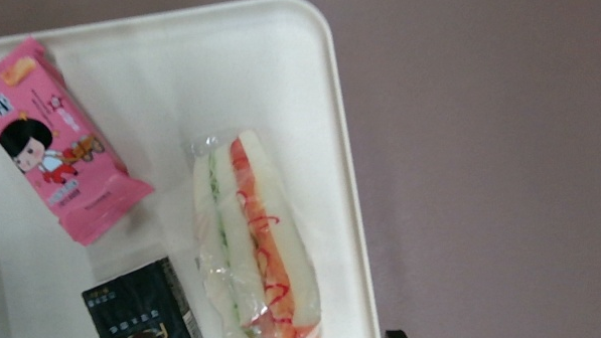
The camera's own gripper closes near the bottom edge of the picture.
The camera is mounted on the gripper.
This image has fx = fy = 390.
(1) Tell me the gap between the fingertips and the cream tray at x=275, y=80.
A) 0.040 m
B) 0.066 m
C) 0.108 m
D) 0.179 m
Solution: D
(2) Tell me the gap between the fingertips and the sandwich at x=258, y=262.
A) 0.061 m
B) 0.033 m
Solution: A
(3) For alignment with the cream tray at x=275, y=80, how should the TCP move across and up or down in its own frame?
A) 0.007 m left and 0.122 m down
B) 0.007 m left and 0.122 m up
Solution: B
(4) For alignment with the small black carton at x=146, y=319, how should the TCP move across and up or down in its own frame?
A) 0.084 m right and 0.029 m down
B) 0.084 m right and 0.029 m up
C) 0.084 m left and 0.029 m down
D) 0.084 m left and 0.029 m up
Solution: C
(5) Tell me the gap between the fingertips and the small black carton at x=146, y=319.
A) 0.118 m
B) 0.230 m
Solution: A
